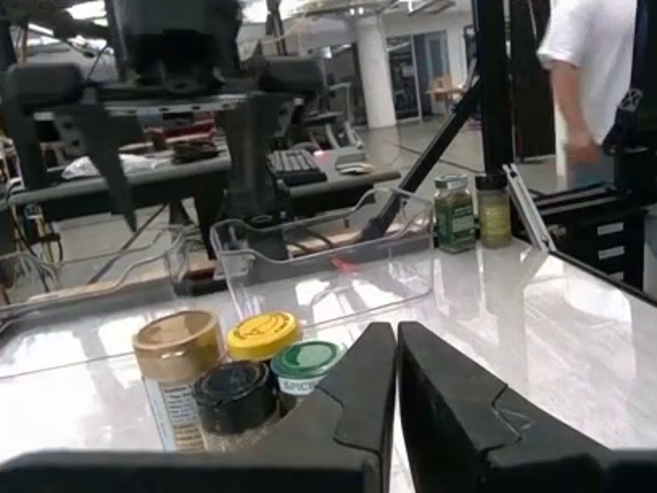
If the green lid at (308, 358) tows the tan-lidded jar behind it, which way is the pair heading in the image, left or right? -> right
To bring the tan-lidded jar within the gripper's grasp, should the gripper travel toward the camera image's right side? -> no
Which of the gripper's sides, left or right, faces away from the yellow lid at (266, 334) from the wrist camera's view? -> right
